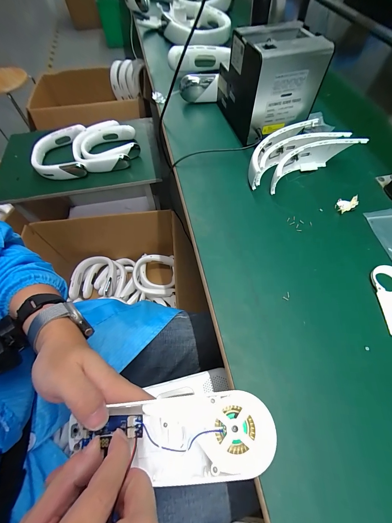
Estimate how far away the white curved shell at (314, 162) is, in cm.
39.3
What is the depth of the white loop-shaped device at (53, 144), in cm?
82.6
